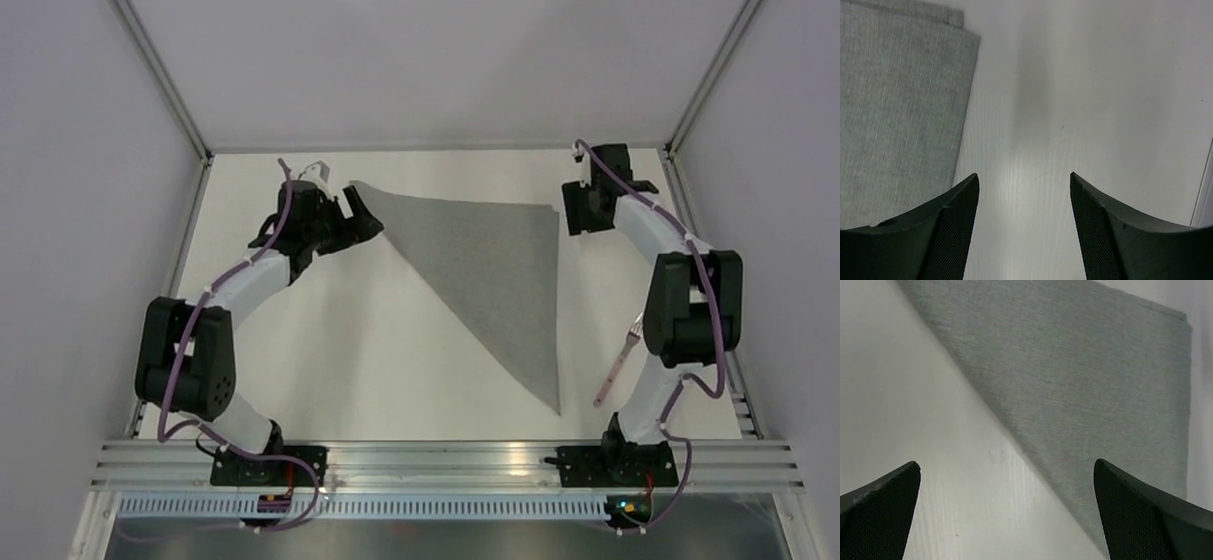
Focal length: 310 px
[request] Please estimate how far the cloth near (1081, 372) lies from the spot at (1009, 478).
[1] 0.14 metres
[2] 0.07 metres
[reply] 1
[request] What depth does the camera see the cloth near (1081, 372) at?
[1] 0.18 metres
[2] 0.09 metres
[3] 0.35 metres
[reply] 3
[request] The spot at (1154, 520): less than 0.2 metres from camera?
[1] Yes
[2] No
[reply] 1
[request] Compared to the spot at (1210, 531), how much farther from the lens is the spot at (1089, 298)?
[1] 0.29 metres
[2] 0.49 metres
[3] 0.17 metres
[4] 0.10 metres
[reply] 1
[request] Need the farther of the spot at (922, 385) and the spot at (1079, 393) from the camera.
[1] the spot at (922, 385)
[2] the spot at (1079, 393)
[reply] 2
[request] What is the depth value of the spot at (1138, 497)?
[1] 0.07 metres
[2] 0.10 metres
[reply] 2
[request] I want to know how far the spot at (922, 385) is from the spot at (1138, 497).
[1] 0.19 metres
[2] 0.54 metres
[3] 0.32 metres
[reply] 1
